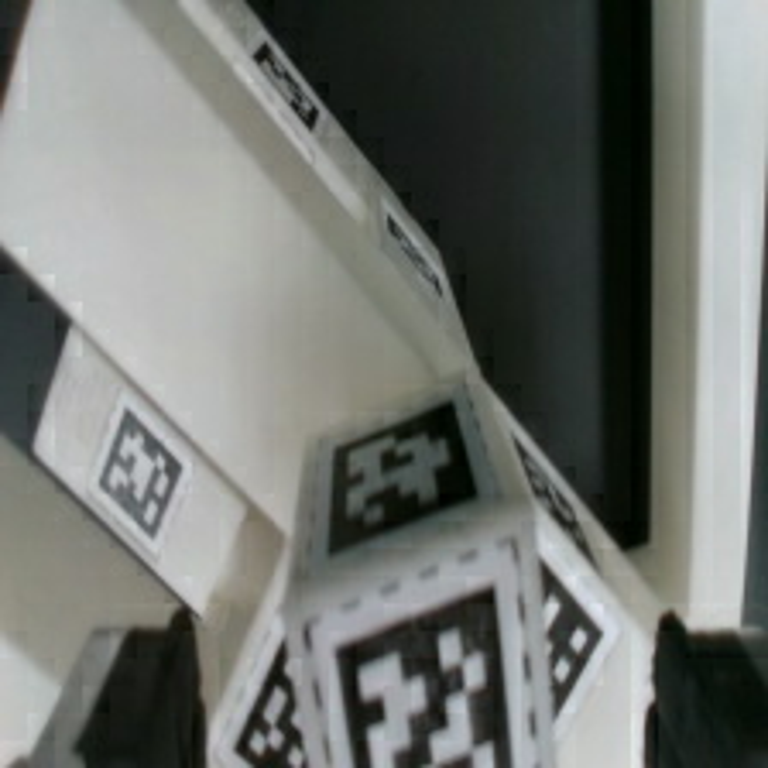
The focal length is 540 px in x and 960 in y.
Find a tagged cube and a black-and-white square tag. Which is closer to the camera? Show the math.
Tagged cube: pixel (413, 601), depth ≈ 6.6 cm
Black-and-white square tag: pixel (138, 478), depth ≈ 17.1 cm
Comparison: 6.6 < 17.1
Closer: tagged cube
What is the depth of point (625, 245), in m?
0.197
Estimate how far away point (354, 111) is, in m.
0.183
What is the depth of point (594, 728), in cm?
11.5
